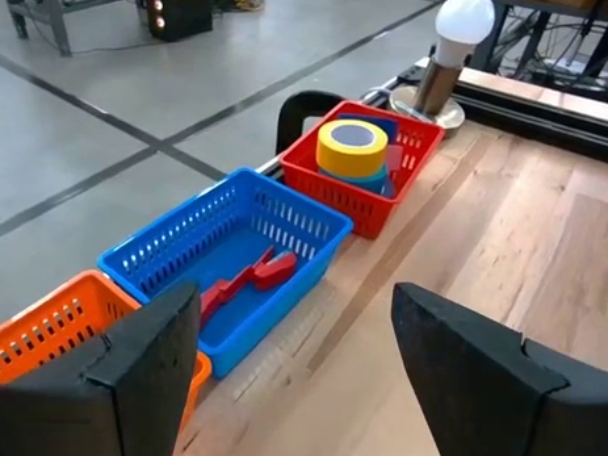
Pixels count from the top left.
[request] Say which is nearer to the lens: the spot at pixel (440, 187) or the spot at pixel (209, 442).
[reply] the spot at pixel (209, 442)
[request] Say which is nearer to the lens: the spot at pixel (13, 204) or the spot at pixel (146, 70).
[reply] the spot at pixel (13, 204)
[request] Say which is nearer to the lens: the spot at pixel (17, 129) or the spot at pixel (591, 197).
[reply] the spot at pixel (591, 197)
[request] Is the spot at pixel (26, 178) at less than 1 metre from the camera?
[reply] no
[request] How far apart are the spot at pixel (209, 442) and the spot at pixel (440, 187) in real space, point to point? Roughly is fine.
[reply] 0.3 metres
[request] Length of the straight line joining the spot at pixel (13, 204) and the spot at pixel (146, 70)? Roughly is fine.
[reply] 1.5 metres
